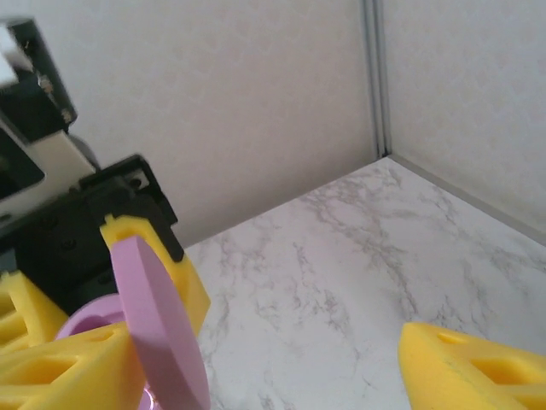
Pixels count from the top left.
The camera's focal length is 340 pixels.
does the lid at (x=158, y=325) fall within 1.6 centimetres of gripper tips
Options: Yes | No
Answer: No
